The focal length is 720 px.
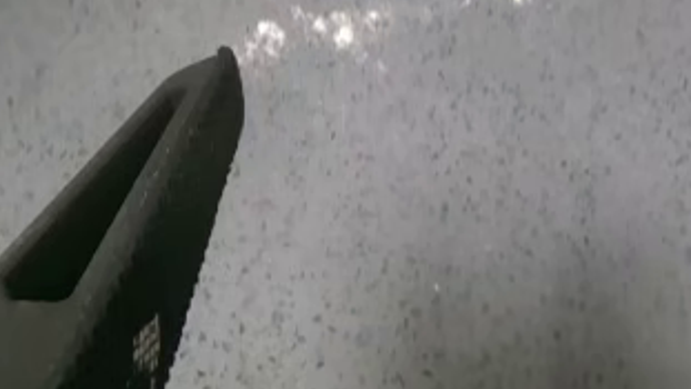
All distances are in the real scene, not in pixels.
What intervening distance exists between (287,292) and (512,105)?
0.461ft

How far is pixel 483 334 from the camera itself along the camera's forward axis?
0.990 feet

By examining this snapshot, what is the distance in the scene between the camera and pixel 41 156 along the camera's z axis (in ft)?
1.21

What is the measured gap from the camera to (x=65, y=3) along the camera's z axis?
1.366 feet

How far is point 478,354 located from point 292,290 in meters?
0.08

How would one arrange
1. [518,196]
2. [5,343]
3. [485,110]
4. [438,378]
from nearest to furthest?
[5,343] < [438,378] < [518,196] < [485,110]

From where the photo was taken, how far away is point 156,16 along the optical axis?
405mm

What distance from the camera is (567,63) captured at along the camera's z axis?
36.0 cm

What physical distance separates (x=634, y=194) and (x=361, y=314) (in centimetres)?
13.6

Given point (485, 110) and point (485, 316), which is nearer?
point (485, 316)

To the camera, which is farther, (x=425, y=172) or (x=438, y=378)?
(x=425, y=172)

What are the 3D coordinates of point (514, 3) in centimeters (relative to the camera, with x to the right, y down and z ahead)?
(9.3, -10.5, 38.3)

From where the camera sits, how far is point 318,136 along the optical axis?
0.36m

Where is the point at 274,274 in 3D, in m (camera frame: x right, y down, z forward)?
(-0.029, 0.034, 0.326)

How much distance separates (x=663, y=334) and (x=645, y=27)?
16.8 cm

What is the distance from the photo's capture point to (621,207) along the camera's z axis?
1.048ft

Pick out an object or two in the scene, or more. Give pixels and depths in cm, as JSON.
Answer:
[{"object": "spilled powder", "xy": [321, 32], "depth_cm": 38.8}]

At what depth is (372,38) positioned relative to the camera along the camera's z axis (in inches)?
15.01
